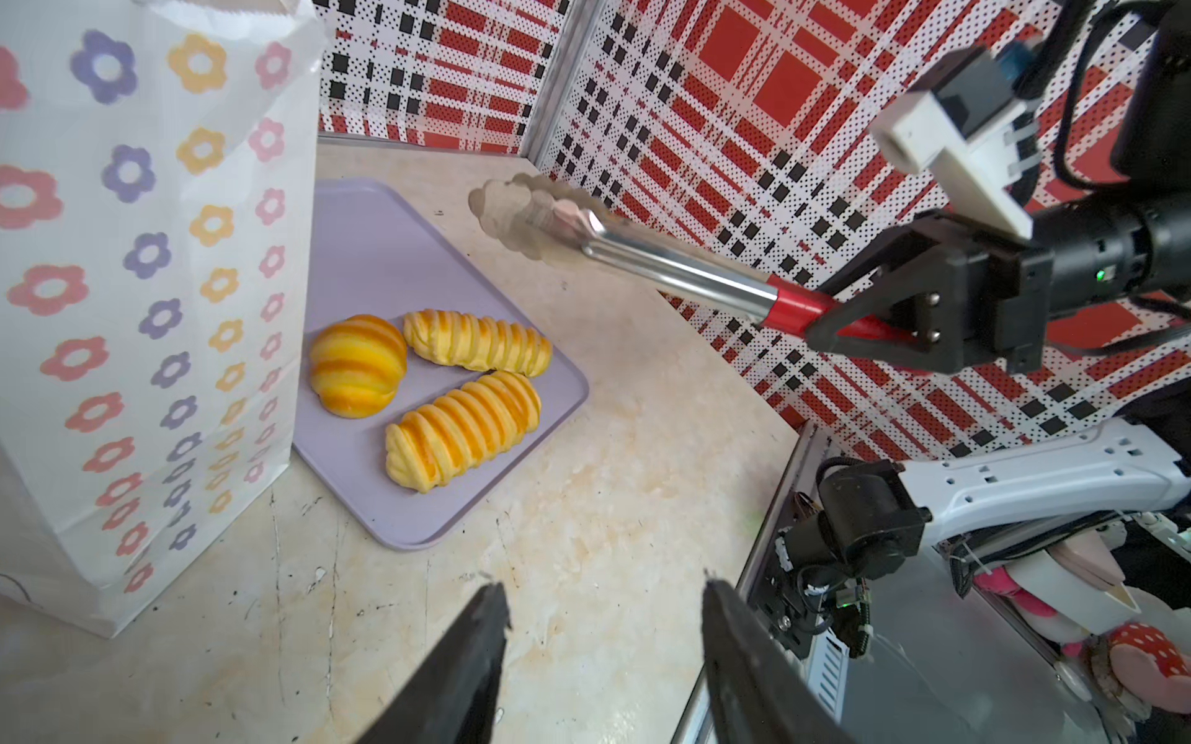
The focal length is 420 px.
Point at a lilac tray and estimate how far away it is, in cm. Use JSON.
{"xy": [374, 245], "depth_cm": 46.6}
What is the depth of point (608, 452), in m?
0.46
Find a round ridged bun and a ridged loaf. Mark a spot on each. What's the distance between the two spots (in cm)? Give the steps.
Round ridged bun: pixel (357, 364), depth ≈ 32.1 cm
Ridged loaf: pixel (464, 425), depth ≈ 33.5 cm
Offset across the image ≈ 9.0 cm
Depth offset = 33.5 - 32.1 = 1.4 cm
Straight-line distance = sqrt(offset across the image^2 + depth offset^2) = sqrt(9.0^2 + 1.4^2) = 9.1 cm
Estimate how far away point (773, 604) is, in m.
0.43
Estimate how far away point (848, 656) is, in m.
0.44
